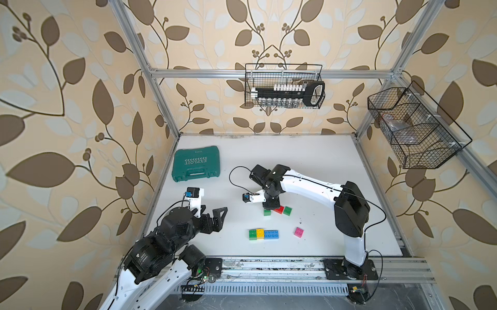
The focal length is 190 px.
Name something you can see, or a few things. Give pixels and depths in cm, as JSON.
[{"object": "yellow lego brick", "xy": [260, 232], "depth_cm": 81.3}, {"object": "green lego brick front row", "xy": [252, 233], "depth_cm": 81.3}, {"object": "green plastic tool case", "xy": [204, 162], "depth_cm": 103.4}, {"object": "black white socket tool set", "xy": [311, 93], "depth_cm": 84.8}, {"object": "blue lego brick", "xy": [268, 234], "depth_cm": 82.7}, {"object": "plastic bag in basket", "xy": [403, 132], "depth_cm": 71.0}]
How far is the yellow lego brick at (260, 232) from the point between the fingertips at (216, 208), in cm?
24.9
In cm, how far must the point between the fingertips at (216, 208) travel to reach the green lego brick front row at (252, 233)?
23.2
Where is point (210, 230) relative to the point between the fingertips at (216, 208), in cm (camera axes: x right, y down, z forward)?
0.4, 3.5, -10.6
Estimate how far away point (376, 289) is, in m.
0.710
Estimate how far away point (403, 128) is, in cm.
69.9
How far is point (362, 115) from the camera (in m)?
1.153
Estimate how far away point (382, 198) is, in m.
0.990
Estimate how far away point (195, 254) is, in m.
0.667
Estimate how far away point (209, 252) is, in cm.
83.6
